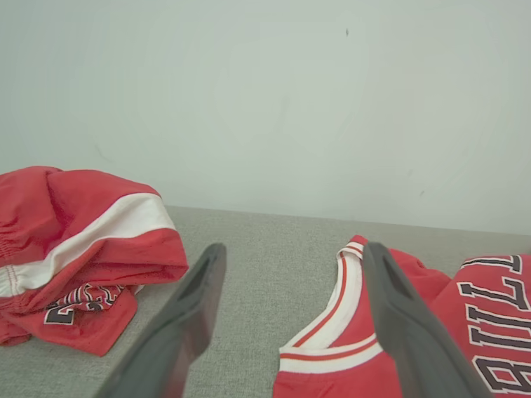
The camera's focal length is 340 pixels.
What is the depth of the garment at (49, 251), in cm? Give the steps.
Actual span ≈ 12.1 cm
Edges: (41, 338), (58, 170)
Apparent span = √((58 - 41)² + (338 - 170)²) = 169 px
Depth = focal length × actual span / apparent span = 340 × 12.1 / 169 = 24.3 cm
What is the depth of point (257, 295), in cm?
29.8
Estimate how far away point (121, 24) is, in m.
0.51
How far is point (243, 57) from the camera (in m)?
0.53
